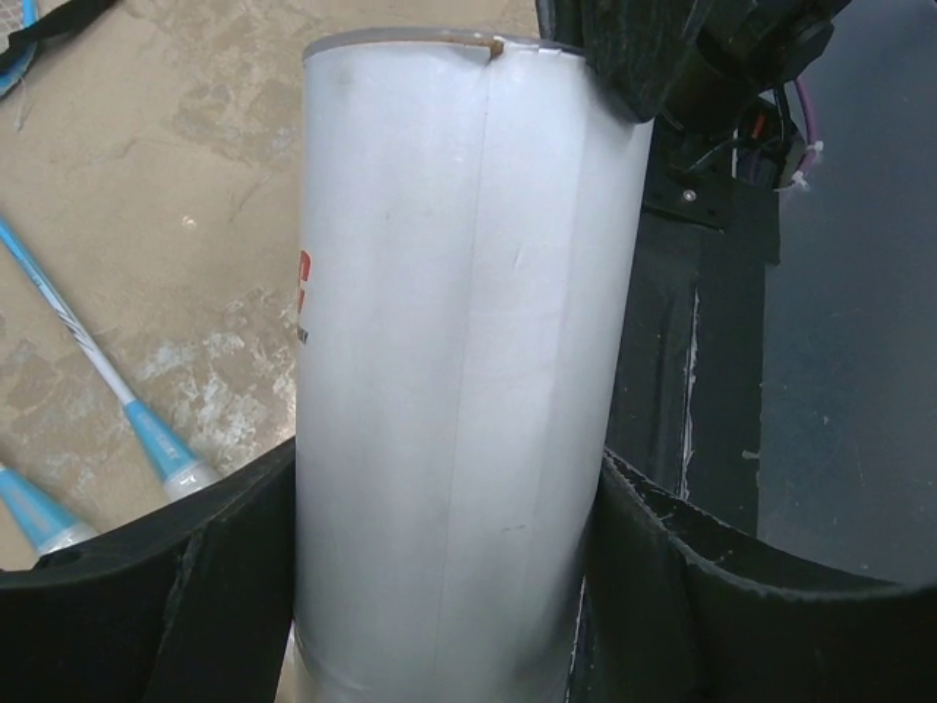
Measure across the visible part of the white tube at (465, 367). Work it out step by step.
True span ~ 5.5 cm
Edge pixels: (299, 364), (614, 371)
Span in pixels = sqrt((614 - 299)**2 + (371 - 364)**2) = 315 px
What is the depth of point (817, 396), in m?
0.38
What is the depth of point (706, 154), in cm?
42.0
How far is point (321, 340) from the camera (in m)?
0.09
